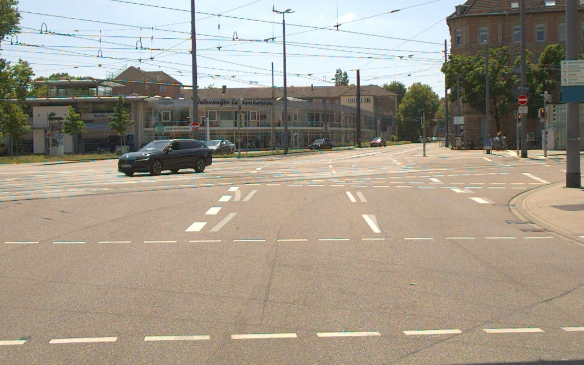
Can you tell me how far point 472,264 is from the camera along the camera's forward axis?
9356 millimetres

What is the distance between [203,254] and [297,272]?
1.86 metres

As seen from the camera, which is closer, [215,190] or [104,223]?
[104,223]

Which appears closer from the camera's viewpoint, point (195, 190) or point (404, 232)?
point (404, 232)

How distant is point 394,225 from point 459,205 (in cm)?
458

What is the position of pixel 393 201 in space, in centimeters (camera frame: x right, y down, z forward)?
(256, 47, 1860)

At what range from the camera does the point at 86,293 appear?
7505mm

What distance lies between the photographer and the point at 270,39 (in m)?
31.6

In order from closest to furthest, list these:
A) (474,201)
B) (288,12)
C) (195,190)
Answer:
(474,201) < (195,190) < (288,12)

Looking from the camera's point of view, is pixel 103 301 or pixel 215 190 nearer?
pixel 103 301

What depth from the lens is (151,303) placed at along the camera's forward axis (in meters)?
6.98

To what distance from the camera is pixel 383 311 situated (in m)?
6.80

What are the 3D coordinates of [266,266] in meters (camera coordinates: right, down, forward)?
(-0.33, 1.00, 9.27)

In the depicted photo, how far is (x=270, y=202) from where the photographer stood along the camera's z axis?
1850 cm

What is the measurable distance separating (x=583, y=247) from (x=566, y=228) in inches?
92.3

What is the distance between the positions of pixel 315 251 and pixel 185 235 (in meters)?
2.77

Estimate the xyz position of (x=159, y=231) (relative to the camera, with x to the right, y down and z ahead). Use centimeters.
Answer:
(-234, 82, 1302)

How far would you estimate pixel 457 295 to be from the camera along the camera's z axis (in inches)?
292

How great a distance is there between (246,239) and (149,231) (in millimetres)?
2057

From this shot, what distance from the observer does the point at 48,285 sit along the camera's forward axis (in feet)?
26.3

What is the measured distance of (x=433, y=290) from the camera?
7.81 metres

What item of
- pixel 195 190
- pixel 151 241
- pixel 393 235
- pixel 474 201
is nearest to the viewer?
pixel 151 241

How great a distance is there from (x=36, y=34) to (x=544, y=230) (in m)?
20.7
